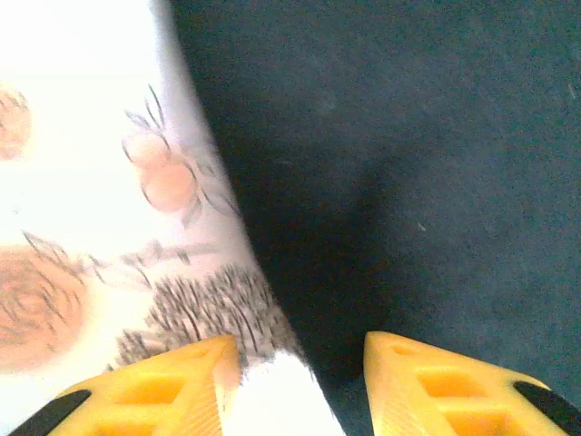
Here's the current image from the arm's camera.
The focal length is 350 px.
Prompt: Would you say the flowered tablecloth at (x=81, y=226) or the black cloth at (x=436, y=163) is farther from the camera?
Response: the black cloth

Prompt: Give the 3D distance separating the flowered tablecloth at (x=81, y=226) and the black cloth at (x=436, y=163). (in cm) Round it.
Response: 10 centimeters

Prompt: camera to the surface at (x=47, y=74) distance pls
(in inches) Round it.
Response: 3 inches

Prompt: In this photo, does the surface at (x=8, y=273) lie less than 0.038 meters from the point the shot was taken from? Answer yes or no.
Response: no

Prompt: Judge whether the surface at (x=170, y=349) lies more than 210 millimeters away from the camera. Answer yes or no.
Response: no

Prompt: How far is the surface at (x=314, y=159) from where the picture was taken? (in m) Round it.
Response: 0.10 meters

